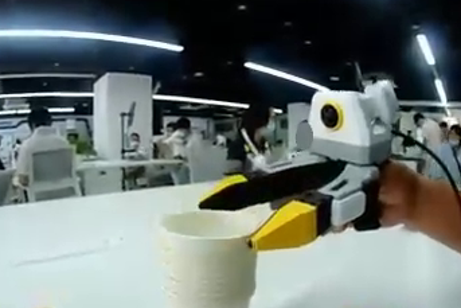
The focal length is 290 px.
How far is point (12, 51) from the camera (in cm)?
370.7
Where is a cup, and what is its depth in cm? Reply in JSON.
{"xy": [208, 257], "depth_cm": 17.4}
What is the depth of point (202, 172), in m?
2.117
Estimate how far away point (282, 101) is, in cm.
558.9
